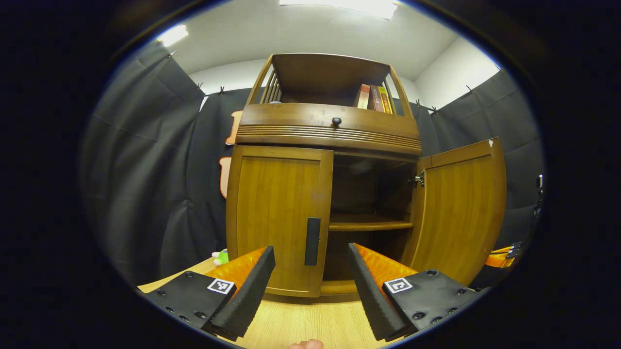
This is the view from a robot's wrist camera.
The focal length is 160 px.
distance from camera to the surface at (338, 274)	48.3cm
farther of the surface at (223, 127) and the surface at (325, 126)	the surface at (223, 127)
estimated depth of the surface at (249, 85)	107.2cm
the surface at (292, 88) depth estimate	79.6cm
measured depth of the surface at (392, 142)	38.0cm
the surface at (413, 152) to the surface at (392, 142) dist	7.2cm
